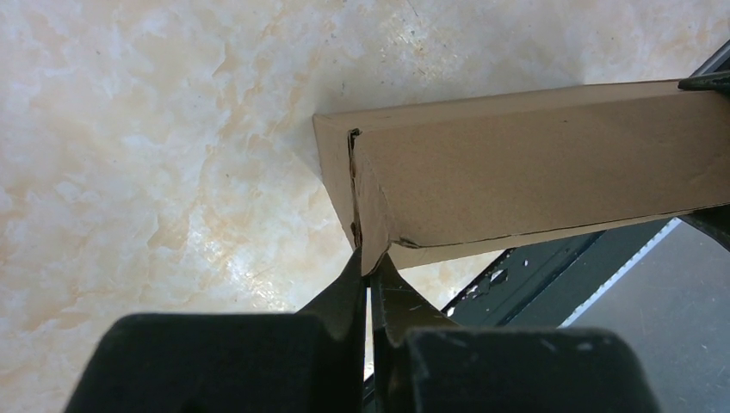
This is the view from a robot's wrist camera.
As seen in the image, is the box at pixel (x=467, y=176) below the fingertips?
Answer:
no
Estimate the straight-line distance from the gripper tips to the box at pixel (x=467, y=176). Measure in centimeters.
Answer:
5.0
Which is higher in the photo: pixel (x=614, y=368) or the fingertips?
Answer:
the fingertips
